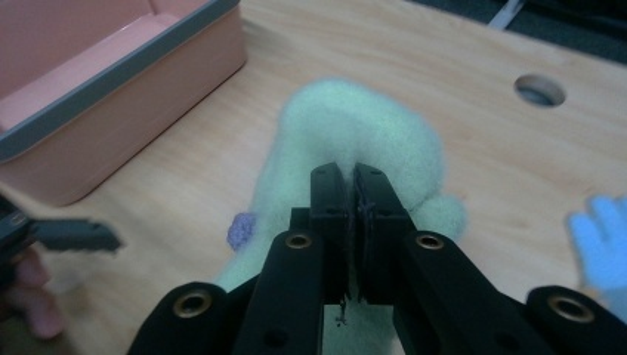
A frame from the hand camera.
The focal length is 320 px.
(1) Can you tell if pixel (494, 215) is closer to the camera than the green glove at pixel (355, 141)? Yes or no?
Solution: no
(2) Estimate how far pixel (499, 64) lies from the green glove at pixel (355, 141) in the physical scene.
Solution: roughly 336 mm
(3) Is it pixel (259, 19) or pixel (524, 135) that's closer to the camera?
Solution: pixel (524, 135)
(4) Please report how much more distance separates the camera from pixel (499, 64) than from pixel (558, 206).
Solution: roughly 95 mm
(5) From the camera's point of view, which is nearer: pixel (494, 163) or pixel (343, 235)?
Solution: pixel (343, 235)
